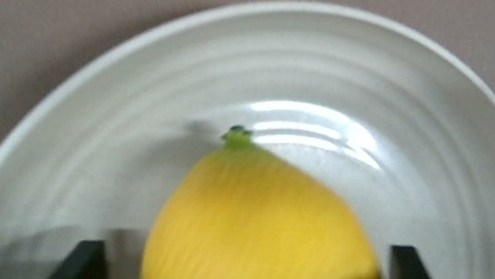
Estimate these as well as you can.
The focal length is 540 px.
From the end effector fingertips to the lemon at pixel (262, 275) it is 40 mm.
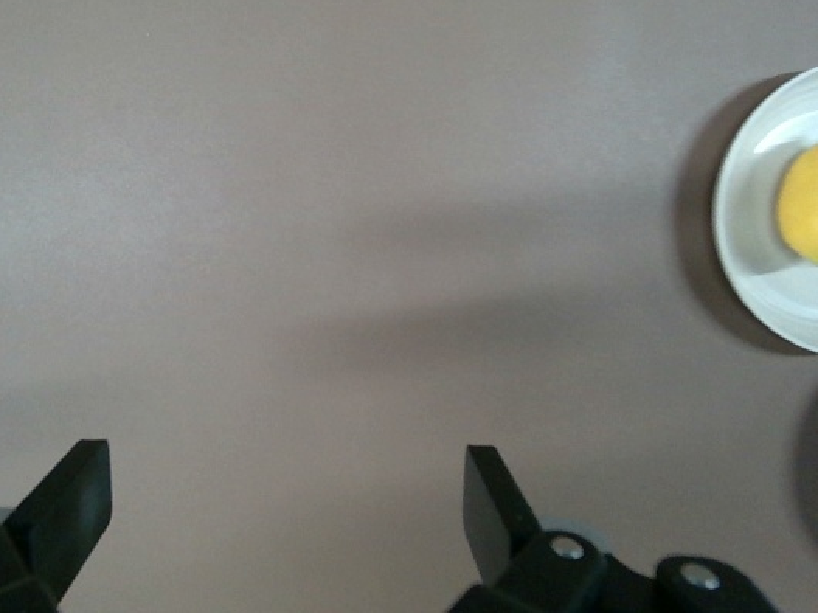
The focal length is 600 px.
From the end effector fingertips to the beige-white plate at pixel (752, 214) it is 393 mm.
